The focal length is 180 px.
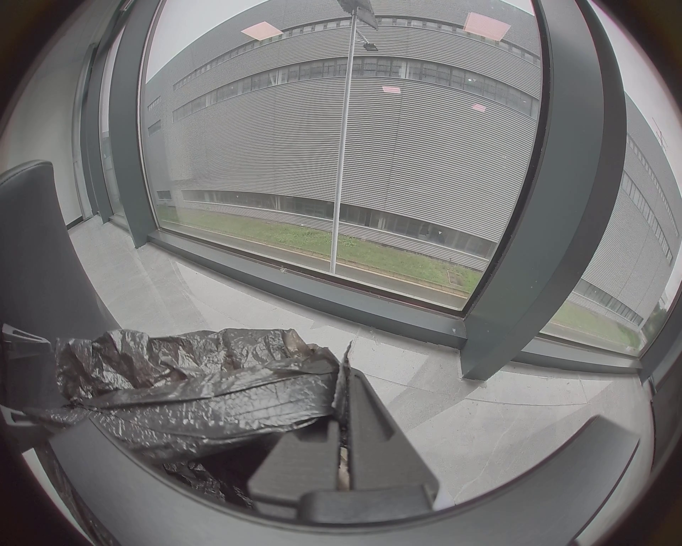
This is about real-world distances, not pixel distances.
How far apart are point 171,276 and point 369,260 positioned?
2.218 ft

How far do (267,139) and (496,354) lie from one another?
0.68 m

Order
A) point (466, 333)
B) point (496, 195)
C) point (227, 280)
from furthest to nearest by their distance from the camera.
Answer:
point (227, 280) → point (466, 333) → point (496, 195)

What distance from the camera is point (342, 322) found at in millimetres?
445

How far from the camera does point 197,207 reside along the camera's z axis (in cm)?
55.4

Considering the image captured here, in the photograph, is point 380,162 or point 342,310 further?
point 342,310

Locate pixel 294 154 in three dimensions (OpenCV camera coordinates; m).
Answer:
(-0.107, -0.273, 0.371)

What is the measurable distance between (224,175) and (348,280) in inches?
19.03

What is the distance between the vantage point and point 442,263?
391 millimetres

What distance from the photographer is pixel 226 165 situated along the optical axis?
43.2 centimetres

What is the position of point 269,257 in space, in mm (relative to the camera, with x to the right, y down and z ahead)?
(-224, -52, 550)

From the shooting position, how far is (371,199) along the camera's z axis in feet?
1.23

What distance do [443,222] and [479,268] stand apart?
0.14 meters

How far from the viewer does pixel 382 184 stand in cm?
35.1

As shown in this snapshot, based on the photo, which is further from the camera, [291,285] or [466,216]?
[291,285]

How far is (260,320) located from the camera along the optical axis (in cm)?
42.2

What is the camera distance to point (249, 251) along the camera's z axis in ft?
1.86

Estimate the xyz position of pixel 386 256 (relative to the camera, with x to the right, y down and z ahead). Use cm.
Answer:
(11.0, -4.1, 43.2)

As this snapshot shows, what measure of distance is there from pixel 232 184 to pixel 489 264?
2.315ft

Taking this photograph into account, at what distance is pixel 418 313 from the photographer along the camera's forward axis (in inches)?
16.75

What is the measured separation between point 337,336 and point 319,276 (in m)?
0.18

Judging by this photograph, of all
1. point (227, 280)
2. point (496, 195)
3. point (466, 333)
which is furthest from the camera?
point (227, 280)
